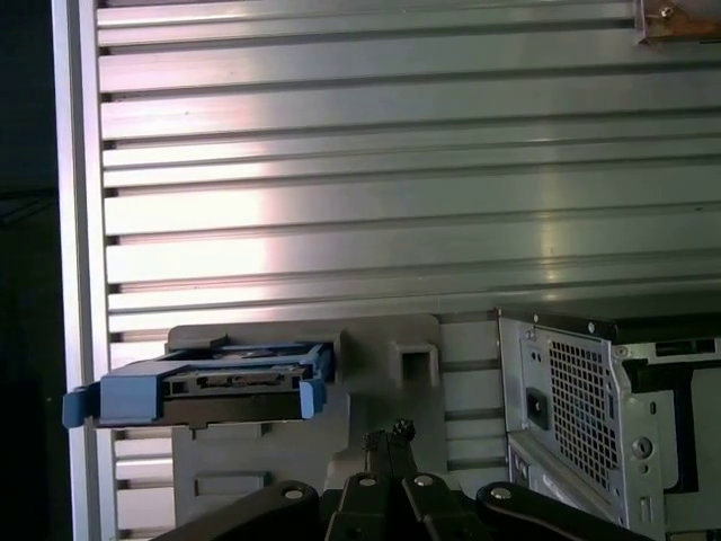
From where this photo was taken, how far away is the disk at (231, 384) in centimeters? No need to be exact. Somewhere near 21 cm.
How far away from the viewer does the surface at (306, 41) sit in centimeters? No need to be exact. 37 cm from the camera.
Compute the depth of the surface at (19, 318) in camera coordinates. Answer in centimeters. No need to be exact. 117 cm or so.
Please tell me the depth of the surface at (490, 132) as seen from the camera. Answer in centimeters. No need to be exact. The surface at (490, 132) sits about 37 cm away.
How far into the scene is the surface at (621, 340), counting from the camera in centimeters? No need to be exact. 19 cm from the camera.
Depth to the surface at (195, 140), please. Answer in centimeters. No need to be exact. 37 cm or so.
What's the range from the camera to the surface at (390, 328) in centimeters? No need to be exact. I'd say 36 cm.
